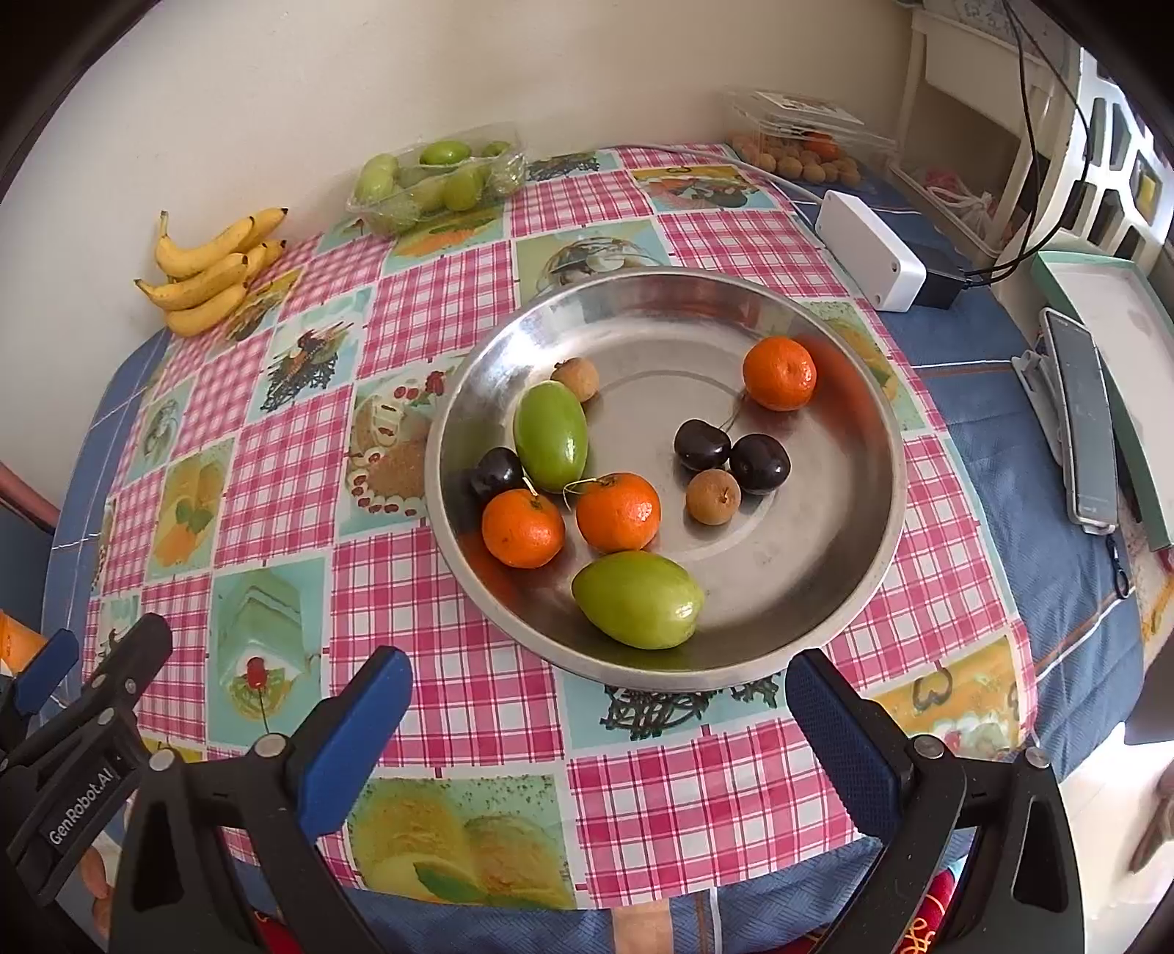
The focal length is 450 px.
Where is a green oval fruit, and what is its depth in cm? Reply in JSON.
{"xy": [646, 601], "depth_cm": 16.9}
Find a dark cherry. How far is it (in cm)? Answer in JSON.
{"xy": [760, 465], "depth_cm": 19.8}
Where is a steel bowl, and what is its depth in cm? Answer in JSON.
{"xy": [805, 555], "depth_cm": 20.1}
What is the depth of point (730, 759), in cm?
16.8
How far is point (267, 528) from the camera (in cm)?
24.4
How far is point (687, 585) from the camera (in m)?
0.175
